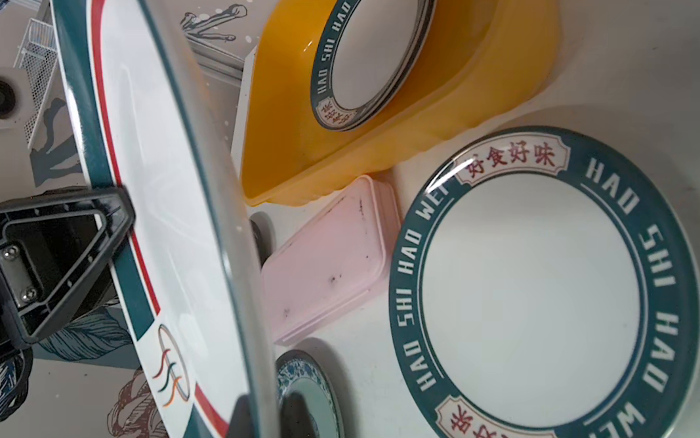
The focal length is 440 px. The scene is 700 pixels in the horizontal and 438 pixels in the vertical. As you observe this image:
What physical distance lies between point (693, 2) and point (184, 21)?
28.69 inches

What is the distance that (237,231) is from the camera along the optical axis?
7.1 centimetres

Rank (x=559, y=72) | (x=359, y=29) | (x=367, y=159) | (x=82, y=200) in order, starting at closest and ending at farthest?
(x=82, y=200), (x=559, y=72), (x=367, y=159), (x=359, y=29)

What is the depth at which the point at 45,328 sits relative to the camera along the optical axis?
0.191 m

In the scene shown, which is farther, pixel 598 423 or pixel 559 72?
pixel 559 72

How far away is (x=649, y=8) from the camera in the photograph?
25.5 cm

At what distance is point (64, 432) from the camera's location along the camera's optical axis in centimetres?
62.9

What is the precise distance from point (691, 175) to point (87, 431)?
76.1 cm

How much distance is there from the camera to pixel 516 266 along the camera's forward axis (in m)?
0.289

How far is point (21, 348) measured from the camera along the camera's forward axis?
0.639 feet

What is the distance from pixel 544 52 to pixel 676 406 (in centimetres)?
17.2

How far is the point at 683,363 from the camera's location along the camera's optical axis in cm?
20.8

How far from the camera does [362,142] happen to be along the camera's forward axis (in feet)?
1.044

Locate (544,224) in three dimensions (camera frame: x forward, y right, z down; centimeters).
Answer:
(27.8, 10.7, 0.1)

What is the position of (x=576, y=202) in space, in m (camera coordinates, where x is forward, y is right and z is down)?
(0.263, 0.118, -0.010)

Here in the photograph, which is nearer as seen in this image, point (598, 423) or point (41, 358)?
point (598, 423)

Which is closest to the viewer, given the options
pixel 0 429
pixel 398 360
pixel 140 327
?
pixel 140 327

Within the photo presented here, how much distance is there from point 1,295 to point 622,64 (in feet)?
1.118

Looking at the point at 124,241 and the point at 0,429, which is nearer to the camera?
the point at 124,241

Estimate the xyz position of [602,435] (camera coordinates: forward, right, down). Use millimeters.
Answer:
(232, 108, 87)

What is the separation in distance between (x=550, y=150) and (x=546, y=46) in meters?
0.057

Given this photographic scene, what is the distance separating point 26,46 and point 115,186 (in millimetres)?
595

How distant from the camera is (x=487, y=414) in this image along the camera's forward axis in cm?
28.4
